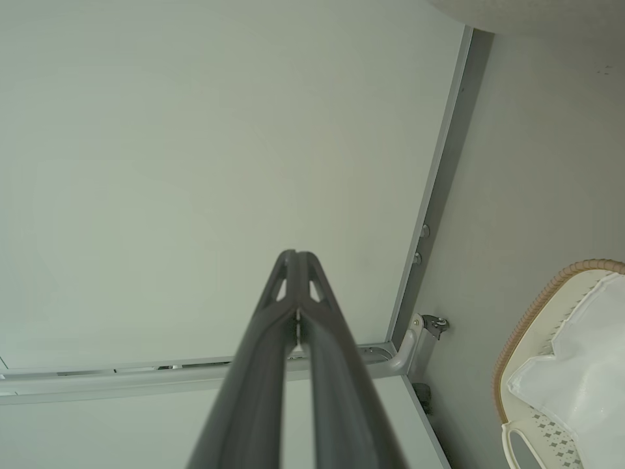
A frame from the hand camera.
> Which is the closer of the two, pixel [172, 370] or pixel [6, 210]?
pixel [6, 210]
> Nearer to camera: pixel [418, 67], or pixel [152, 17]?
pixel [152, 17]
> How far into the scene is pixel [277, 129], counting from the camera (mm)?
662
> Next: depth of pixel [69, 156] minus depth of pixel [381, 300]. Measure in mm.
-371
